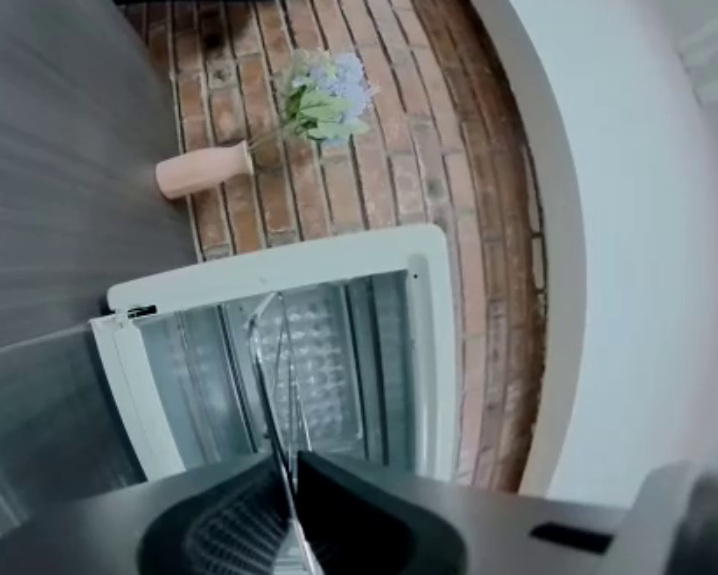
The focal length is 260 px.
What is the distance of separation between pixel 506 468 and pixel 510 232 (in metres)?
0.604

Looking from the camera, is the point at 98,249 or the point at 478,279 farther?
the point at 478,279

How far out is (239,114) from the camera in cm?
40.5

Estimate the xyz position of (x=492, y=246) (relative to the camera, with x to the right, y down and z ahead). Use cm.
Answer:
(27.3, -8.6, 54.0)

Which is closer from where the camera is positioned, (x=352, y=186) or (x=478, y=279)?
(x=352, y=186)

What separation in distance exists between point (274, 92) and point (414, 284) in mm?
460

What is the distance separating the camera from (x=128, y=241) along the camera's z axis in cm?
20.4

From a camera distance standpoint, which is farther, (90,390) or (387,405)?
(387,405)

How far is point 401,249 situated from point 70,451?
0.262 metres

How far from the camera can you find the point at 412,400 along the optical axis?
21.1 centimetres

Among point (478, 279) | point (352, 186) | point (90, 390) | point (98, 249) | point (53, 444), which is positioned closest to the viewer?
point (53, 444)

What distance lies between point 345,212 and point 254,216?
6.20 inches

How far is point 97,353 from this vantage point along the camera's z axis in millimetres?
134

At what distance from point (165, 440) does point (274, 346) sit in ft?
0.836

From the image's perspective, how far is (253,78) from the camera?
40.6cm

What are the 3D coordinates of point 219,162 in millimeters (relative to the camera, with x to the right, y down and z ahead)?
(-176, -174, 308)

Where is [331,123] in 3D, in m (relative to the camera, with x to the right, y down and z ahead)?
(-0.028, -0.225, 0.341)

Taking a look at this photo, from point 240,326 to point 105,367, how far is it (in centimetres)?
28.1

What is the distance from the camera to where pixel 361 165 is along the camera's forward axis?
1.530ft

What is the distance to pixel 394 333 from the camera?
24.2 centimetres

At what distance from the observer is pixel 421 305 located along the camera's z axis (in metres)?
0.193

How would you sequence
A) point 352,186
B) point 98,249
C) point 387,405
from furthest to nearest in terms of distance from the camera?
point 352,186 → point 387,405 → point 98,249

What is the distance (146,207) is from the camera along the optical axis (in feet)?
0.812
